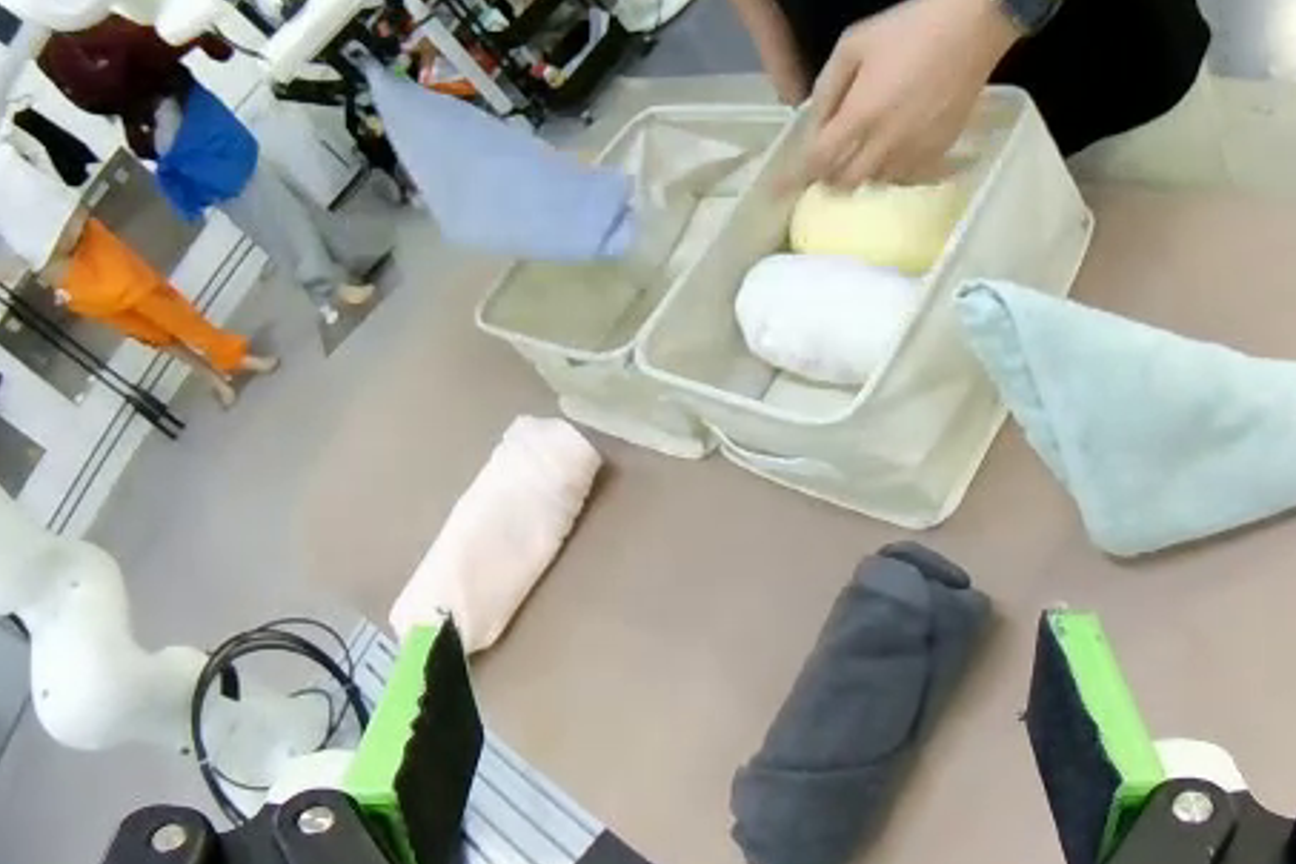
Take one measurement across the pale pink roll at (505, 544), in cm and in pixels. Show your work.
Physical span ≈ 9.3 cm
Edge pixels: (453, 512), (547, 571)
Span in pixels = √((547 - 453)² + (571 - 512)²) = 111 px
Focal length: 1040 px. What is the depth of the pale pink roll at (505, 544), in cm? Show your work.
Depth = focal length × physical span / span in pixels = 1040 × 9.3 / 111 = 87.1 cm
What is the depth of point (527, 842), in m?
0.869
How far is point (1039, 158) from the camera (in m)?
0.680
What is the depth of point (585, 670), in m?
0.767
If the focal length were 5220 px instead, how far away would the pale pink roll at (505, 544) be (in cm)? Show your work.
Depth = focal length × physical span / span in pixels = 5220 × 9.3 / 111 = 437.4 cm
